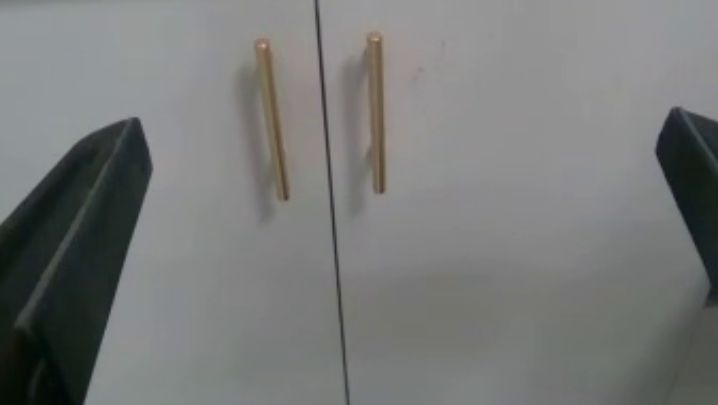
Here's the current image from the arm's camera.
| the cupboard doors seen at (529,203) distance from viewpoint | 0.663 m. |
| depth of the point at (448,120) | 0.583 m. |
| greater camera distance (the point at (495,267), the point at (278,11)) | The point at (495,267). |
| the point at (84,114) vs the point at (454,278) nearer | The point at (84,114). |
| sensor-to-point at (199,120) distance | 0.550 m. |
| the point at (542,237) depth from viewpoint | 0.698 m. |
